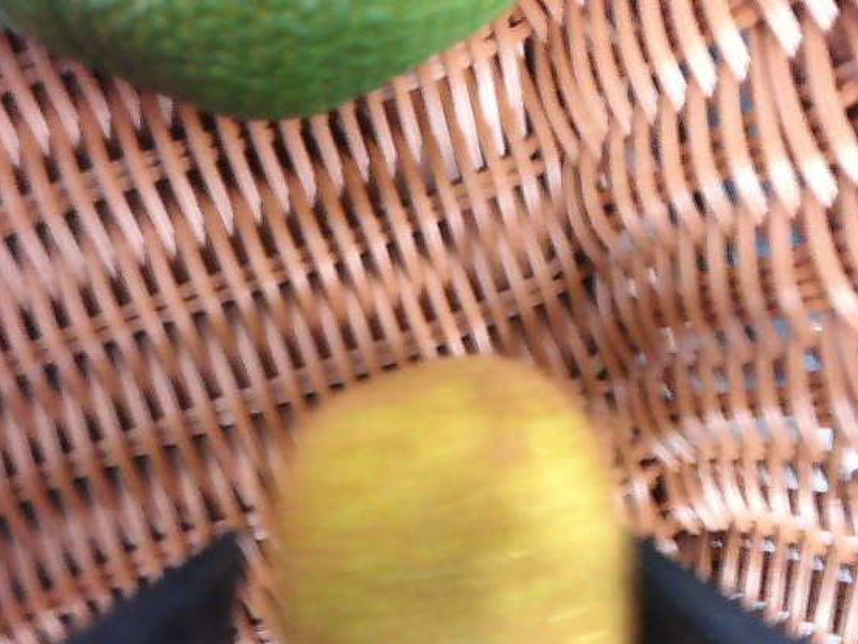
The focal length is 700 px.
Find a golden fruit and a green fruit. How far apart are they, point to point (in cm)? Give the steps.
Golden fruit: pixel (454, 546), depth ≈ 9.1 cm
Green fruit: pixel (252, 45), depth ≈ 9.0 cm
Offset across the image ≈ 6.9 cm
Depth offset = 9.1 - 9.0 = 0.1 cm
Total distance = √(offset across the image² + depth offset²) = √(6.9² + 0.1²) = 6.9 cm
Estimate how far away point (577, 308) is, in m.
0.139
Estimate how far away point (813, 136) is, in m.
0.093
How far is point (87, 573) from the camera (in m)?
0.134
